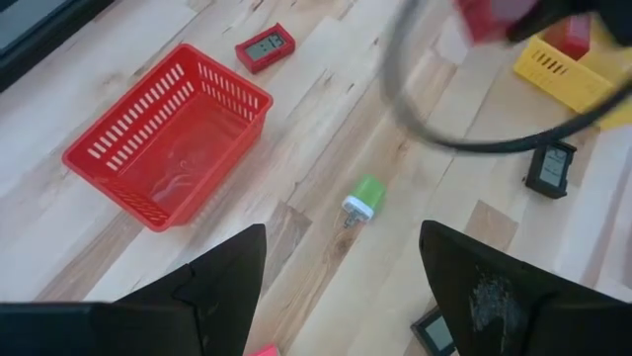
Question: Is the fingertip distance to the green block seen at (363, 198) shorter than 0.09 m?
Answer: No

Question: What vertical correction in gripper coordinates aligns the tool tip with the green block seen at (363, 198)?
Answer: 0.061 m down

